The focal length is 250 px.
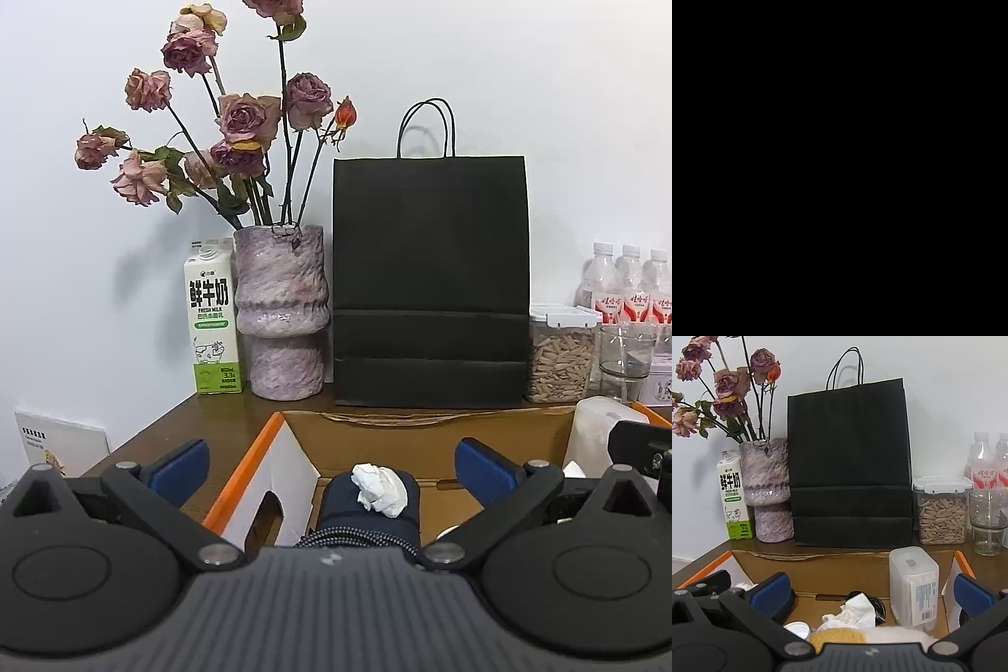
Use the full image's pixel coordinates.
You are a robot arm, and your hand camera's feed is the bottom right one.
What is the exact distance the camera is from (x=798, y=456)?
1.738 ft

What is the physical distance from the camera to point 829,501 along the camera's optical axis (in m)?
0.526

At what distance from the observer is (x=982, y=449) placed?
471 mm

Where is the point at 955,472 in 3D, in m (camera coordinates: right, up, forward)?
(0.266, 0.075, 0.539)

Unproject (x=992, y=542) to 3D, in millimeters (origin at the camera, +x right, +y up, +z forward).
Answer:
(286, -71, 408)

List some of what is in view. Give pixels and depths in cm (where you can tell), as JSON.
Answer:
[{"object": "clear drinking glass", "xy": [987, 524]}, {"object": "printed label", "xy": [915, 585], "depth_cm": 23.1}, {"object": "white bottle cap", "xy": [798, 629]}]

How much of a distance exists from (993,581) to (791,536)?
1.521 ft

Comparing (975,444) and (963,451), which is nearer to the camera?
(975,444)

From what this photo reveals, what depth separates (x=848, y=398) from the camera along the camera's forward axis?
1.551 feet

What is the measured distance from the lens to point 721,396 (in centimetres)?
43.3

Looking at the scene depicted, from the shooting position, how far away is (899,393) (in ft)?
1.388

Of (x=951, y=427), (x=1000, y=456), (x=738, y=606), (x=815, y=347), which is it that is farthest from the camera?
(x=815, y=347)

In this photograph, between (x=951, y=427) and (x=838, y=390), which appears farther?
(x=951, y=427)

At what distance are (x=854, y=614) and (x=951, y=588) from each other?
0.437 feet

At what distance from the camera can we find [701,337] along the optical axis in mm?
377

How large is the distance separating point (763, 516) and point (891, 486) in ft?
1.023

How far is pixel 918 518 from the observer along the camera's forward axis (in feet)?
1.673

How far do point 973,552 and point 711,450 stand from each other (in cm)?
79.5
